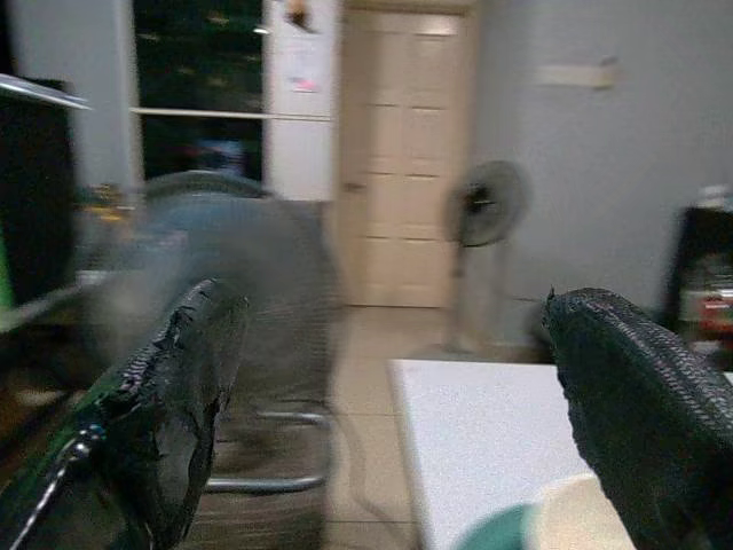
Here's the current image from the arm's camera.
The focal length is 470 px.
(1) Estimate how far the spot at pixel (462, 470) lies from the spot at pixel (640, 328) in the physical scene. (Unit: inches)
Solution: 17.2 inches
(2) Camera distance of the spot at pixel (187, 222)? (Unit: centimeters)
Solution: 85.0 centimeters
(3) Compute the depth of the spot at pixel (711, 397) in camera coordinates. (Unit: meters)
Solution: 0.062 meters
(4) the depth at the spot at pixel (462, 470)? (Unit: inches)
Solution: 18.3 inches
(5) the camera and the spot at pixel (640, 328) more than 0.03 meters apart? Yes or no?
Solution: yes
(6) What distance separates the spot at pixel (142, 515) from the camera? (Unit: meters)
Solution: 0.063 meters
